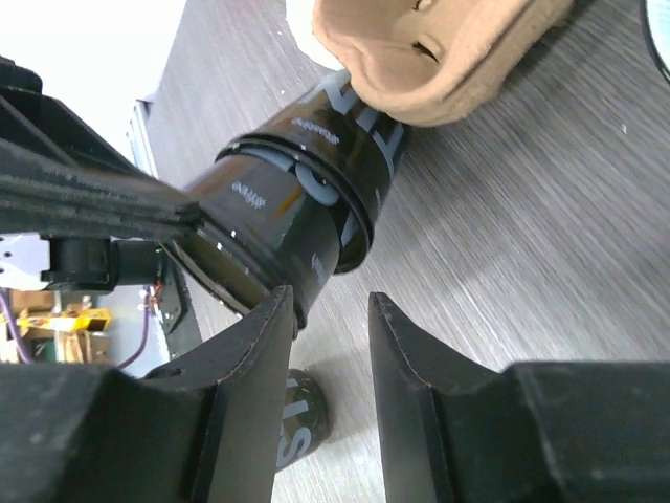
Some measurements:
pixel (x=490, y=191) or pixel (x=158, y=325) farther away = Pixel (x=158, y=325).
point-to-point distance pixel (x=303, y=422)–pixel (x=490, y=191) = 8 inches.
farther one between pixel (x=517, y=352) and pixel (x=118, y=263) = Pixel (x=118, y=263).
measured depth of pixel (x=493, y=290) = 8 inches.
